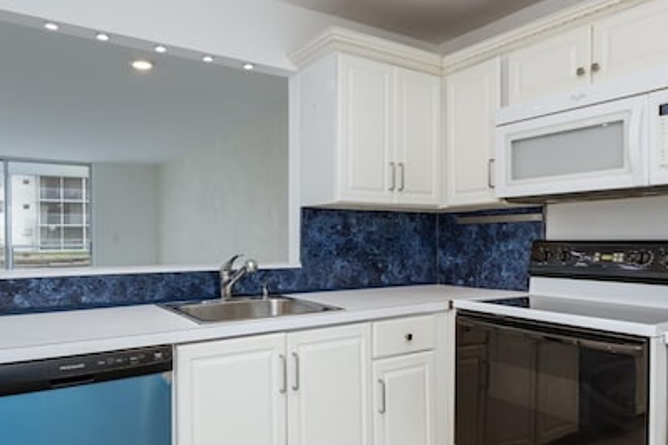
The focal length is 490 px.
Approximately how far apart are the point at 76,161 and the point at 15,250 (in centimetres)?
161

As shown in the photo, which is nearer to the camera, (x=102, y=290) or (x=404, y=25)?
(x=102, y=290)

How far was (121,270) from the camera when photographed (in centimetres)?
203

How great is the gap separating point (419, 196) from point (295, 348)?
1.13 m

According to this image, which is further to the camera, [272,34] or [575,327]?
[272,34]

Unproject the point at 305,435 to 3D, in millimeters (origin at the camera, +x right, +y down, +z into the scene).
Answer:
(-116, 823, 1831)

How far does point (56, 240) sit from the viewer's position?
23.7 feet

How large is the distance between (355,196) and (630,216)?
3.85ft

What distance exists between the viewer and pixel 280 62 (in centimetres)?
248

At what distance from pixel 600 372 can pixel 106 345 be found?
160 centimetres

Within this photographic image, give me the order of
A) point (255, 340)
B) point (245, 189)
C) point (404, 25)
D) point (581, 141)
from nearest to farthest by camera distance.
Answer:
point (255, 340) → point (581, 141) → point (404, 25) → point (245, 189)

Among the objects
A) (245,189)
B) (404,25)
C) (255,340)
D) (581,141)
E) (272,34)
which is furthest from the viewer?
(245,189)

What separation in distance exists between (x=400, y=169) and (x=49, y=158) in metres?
6.22

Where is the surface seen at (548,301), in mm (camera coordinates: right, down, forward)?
(916, 351, 2216)

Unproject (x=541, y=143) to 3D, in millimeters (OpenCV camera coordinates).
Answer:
(859, -329, 2178)

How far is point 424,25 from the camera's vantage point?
295cm

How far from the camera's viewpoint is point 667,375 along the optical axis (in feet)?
5.34

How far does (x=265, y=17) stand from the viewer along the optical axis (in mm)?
2443

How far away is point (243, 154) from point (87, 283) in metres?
3.25

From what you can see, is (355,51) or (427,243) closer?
(355,51)

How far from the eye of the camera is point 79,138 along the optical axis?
18.2 feet

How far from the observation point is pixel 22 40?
9.32 feet

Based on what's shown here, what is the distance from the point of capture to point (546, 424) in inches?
73.0
